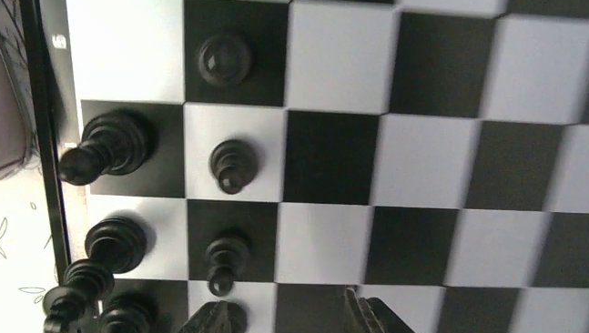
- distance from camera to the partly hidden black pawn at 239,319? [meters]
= 0.142
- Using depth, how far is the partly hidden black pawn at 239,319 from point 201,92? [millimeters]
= 83
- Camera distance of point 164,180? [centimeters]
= 12.8
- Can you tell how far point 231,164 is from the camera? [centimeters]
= 11.6
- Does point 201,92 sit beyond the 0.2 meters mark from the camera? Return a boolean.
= False
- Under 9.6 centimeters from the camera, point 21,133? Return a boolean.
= False
